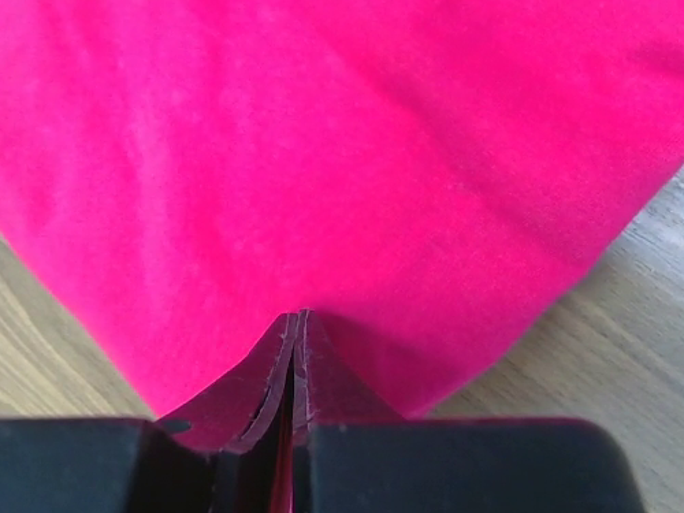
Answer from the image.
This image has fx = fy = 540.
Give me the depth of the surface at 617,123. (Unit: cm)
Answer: 12.6 cm
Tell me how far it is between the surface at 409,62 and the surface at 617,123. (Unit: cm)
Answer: 5.1 cm
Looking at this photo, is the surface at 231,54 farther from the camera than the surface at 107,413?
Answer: no
